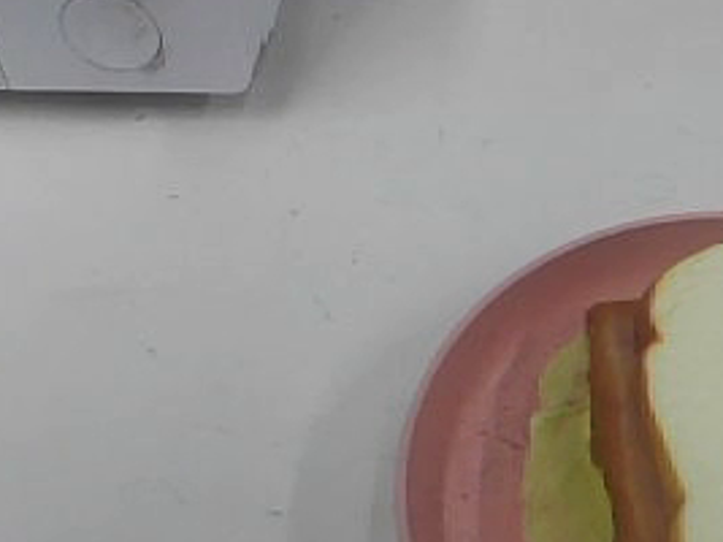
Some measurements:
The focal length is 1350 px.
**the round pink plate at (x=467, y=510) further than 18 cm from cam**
yes

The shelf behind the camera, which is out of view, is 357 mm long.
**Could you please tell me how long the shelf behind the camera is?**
The shelf behind the camera is 357 mm long.

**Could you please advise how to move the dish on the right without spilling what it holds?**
Keep it level and lift it slowly by its rim so the food doesn't slide off.

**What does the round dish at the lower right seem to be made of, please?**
It seems to be made of smooth plastic.

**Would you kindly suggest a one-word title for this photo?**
Sandwich

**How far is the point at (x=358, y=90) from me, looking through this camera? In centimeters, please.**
55.6

